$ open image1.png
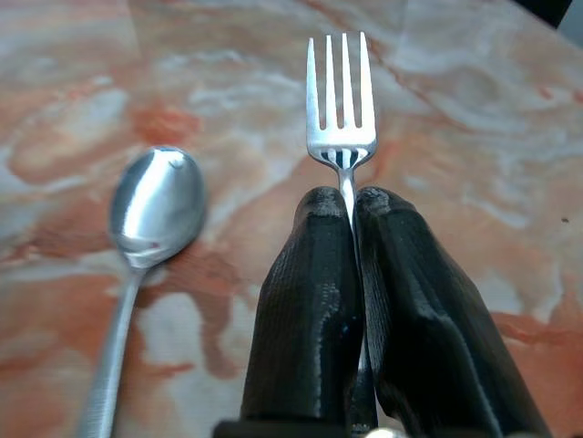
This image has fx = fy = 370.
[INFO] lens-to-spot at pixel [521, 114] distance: 26.9 cm
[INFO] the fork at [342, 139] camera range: 11.4 cm
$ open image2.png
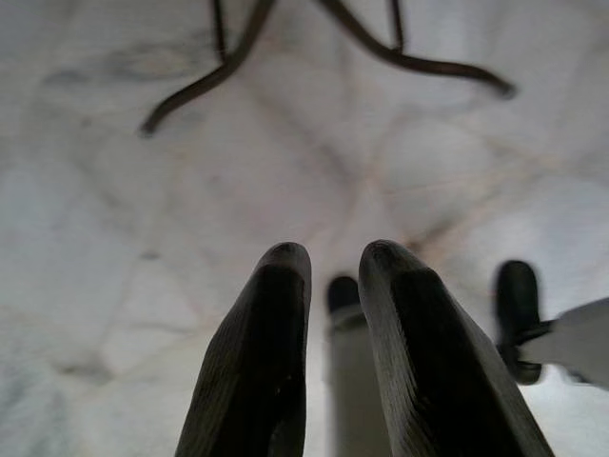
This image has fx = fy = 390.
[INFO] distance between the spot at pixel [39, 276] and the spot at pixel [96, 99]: 39.5 cm
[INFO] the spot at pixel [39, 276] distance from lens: 80.7 cm
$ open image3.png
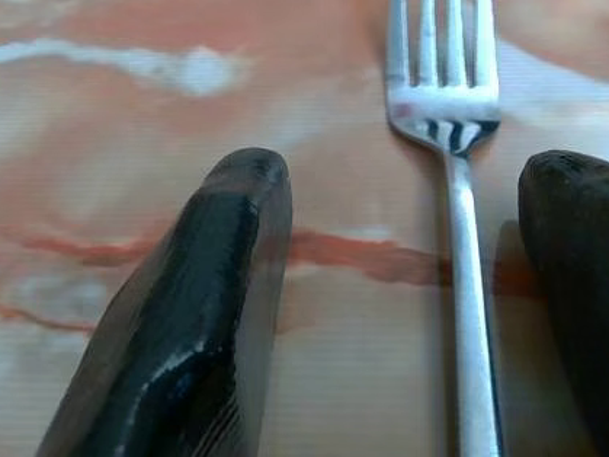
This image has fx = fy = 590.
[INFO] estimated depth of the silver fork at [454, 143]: 11.5 cm
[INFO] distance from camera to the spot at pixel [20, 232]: 11.4 cm
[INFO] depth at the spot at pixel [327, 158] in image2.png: 69.6 cm
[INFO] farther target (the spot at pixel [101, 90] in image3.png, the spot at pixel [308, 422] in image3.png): the spot at pixel [101, 90] in image3.png
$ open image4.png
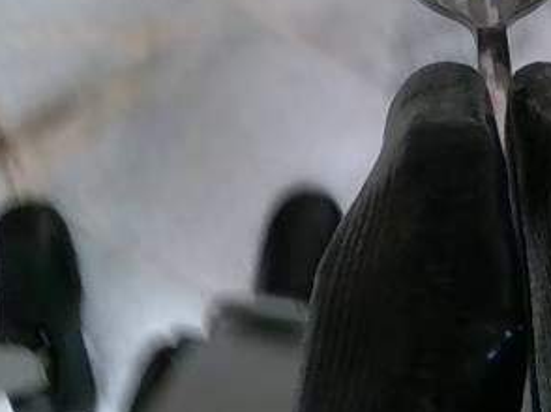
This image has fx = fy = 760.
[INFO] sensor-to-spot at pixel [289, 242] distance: 65.0 cm
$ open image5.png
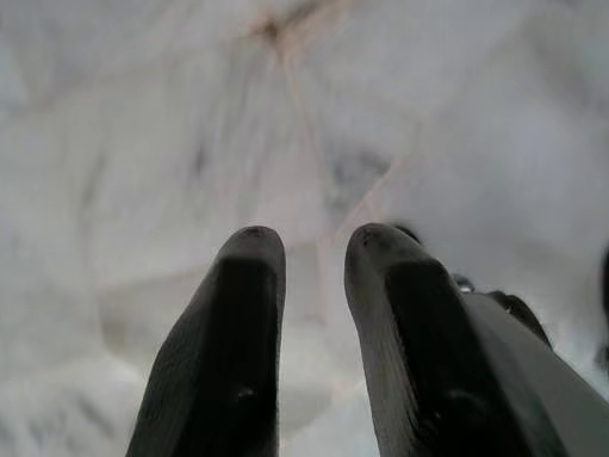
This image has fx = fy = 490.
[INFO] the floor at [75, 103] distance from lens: 79.9 cm
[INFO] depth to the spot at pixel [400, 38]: 68.3 cm
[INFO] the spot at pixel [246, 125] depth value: 71.6 cm
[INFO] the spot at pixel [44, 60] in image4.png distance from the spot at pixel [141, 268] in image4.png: 20.8 cm
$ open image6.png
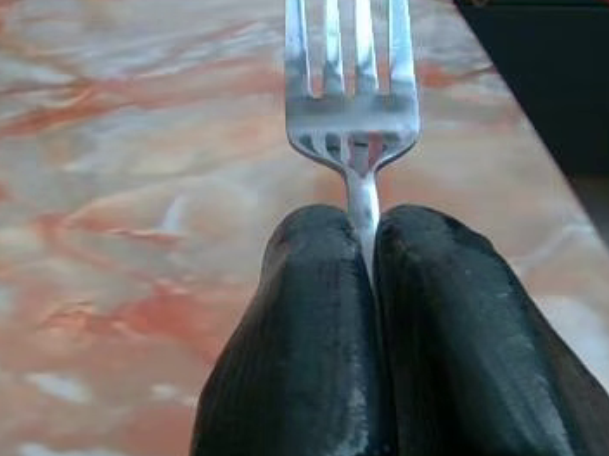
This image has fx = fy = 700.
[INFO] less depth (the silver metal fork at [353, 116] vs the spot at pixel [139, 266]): the silver metal fork at [353, 116]
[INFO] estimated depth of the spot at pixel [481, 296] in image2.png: 65.5 cm
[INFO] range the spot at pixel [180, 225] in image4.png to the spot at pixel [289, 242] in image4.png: 10.3 cm
